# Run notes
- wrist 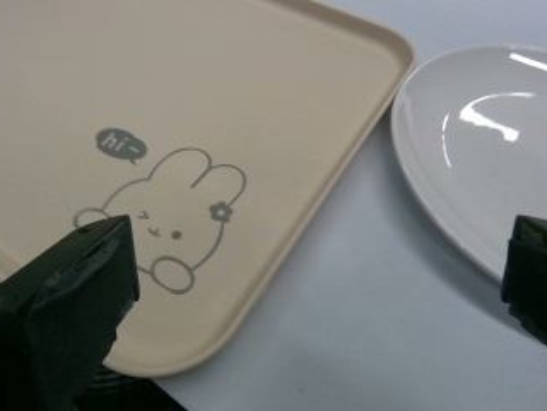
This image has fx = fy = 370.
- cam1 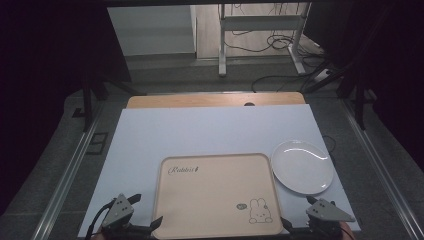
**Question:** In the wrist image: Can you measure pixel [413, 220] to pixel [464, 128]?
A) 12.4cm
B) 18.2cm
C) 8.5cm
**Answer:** C)

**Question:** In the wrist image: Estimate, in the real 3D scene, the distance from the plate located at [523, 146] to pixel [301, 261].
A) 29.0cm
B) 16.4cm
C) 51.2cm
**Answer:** B)

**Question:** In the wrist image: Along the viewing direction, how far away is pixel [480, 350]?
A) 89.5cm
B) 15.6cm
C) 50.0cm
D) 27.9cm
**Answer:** B)

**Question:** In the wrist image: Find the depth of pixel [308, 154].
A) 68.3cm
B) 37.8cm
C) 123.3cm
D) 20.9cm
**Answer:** D)

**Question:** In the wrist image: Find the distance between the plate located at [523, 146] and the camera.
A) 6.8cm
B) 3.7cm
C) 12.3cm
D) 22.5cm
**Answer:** D)

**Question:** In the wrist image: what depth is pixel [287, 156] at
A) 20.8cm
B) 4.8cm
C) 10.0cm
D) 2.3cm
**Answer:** A)

